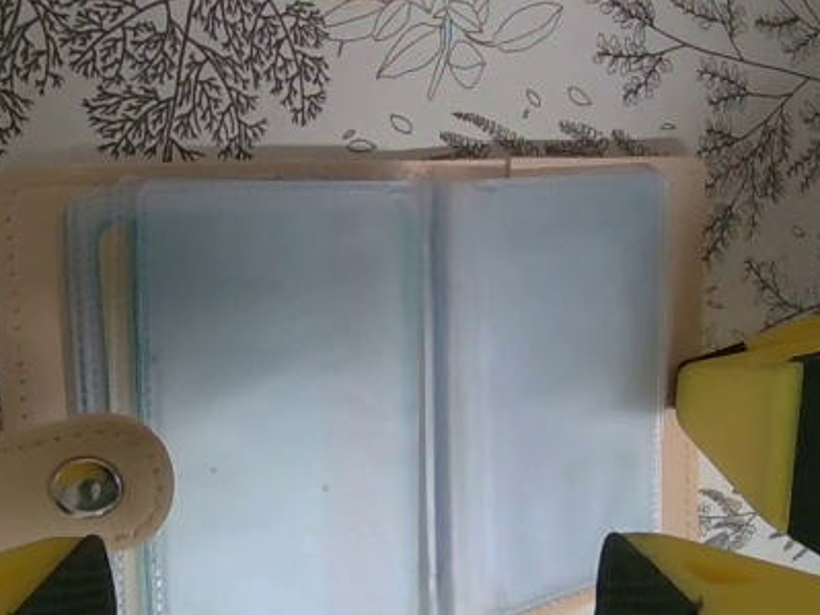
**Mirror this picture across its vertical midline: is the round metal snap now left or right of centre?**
right

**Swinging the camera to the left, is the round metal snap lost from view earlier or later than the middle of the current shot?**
later

